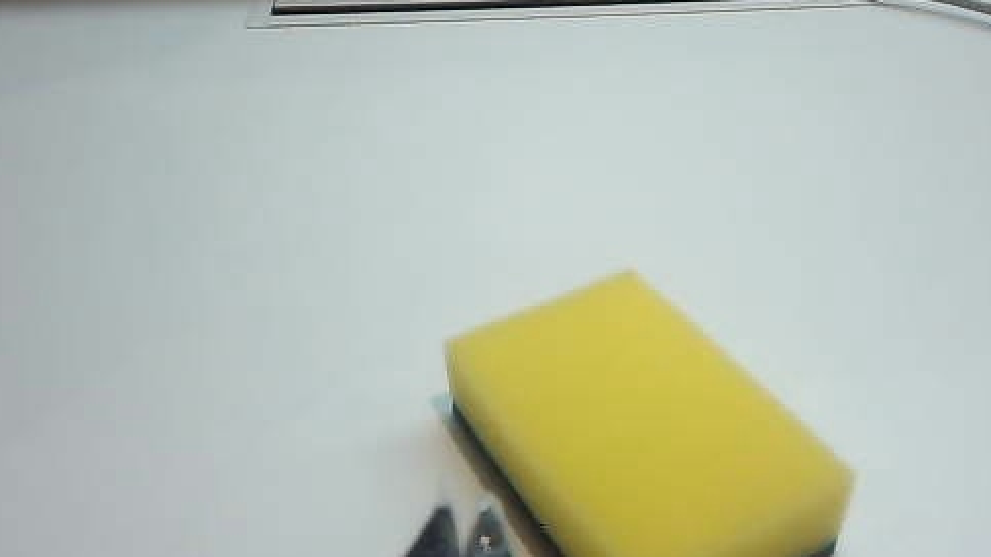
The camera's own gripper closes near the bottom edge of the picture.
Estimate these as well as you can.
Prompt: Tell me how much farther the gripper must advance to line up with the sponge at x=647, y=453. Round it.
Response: About 0.12 meters, forward only.

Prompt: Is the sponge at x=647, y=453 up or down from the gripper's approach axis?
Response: Move down.

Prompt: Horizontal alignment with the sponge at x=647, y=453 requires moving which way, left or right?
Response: Looks like right.

